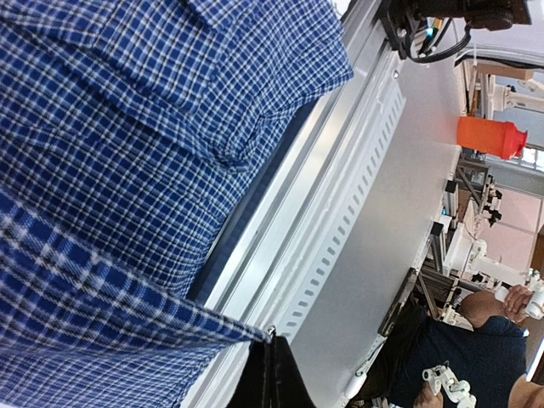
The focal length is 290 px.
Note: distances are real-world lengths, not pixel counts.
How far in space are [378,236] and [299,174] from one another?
19.0 cm

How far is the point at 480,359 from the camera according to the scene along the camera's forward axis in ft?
1.944

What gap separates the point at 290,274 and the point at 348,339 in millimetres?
226

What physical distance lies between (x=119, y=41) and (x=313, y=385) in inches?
16.68

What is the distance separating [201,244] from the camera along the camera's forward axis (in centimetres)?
15.7

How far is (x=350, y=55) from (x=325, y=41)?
0.056 m

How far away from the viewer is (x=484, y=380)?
0.553 m

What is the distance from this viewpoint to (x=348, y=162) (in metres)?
0.248

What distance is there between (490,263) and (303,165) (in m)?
0.835

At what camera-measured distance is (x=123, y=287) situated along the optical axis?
0.085 m

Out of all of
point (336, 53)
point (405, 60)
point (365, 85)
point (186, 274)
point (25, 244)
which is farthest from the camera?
point (405, 60)

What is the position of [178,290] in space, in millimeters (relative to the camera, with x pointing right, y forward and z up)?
(-50, 149, -50)

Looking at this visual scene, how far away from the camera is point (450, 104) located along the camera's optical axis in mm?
489

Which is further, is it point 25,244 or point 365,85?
point 365,85

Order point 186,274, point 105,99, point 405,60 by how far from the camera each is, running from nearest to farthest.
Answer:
point 105,99 → point 186,274 → point 405,60

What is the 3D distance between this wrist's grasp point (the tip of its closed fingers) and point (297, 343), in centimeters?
20.3

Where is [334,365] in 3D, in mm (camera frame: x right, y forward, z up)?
(97, 376, -246)

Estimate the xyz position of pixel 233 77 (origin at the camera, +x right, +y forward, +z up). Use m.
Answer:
(-0.018, 0.138, 0.062)

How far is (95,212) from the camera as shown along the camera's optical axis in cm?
10.8

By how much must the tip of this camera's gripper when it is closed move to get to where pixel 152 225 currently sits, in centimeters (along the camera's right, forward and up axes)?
(-5.4, 3.2, 4.0)

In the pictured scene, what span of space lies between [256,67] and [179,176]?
7.2 centimetres

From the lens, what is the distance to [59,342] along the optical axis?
3.25 inches

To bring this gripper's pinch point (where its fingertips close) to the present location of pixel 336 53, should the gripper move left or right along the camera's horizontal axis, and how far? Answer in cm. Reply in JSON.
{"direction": "right", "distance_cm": 4.5}

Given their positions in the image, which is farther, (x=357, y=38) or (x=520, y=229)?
(x=520, y=229)

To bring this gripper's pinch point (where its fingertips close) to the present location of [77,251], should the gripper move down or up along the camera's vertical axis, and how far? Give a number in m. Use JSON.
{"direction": "up", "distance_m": 0.036}

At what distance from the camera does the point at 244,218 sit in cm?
18.0

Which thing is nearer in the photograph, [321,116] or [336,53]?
[336,53]
